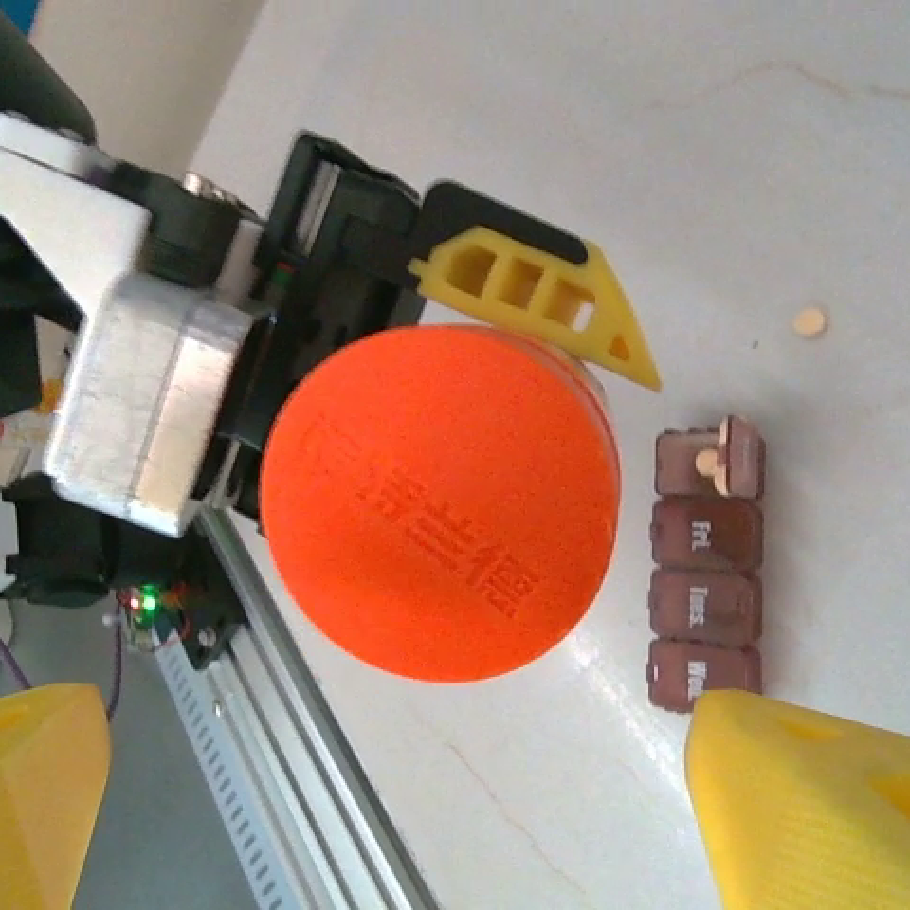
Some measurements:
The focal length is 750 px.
the on-screen vertical direction for getting the containers at pixel (x=708, y=569) to the loose pale pill at pixel (x=810, y=323) is up
To line the containers at pixel (x=708, y=569) up with the gripper, the robot's other arm would have to move it in this image to the left.
The gripper lines up with the loose pale pill at pixel (x=810, y=323) by moving to the right.
